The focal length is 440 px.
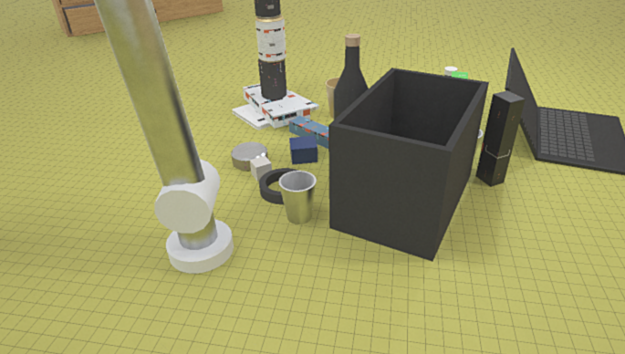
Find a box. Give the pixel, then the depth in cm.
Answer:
[276,108], 118.9 cm

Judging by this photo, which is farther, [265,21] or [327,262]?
[265,21]

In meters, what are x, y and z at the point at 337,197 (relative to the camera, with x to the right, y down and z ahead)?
(0.044, 0.037, 0.790)

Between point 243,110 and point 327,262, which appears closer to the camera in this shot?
point 327,262

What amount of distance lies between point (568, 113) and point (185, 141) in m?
1.05

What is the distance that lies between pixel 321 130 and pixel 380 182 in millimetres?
405

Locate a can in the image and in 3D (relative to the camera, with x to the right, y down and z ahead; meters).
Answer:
(247, 154), at (-0.149, -0.051, 1.012)

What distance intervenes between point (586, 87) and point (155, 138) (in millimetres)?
1335

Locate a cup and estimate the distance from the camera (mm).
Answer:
[298,200], 810 mm

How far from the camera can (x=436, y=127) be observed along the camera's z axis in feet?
3.09

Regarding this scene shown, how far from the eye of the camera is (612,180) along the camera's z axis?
946mm

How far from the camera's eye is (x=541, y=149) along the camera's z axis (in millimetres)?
1038

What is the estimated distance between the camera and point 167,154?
25.40 inches

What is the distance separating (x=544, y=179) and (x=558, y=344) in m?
0.44

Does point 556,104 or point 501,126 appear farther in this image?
point 556,104

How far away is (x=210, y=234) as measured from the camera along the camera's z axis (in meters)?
0.75

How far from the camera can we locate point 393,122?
38.86 inches

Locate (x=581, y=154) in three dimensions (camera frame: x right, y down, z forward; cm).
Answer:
(62.4, -5.2, 101.3)

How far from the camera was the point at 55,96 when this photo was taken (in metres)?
1.43

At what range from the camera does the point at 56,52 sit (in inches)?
72.00
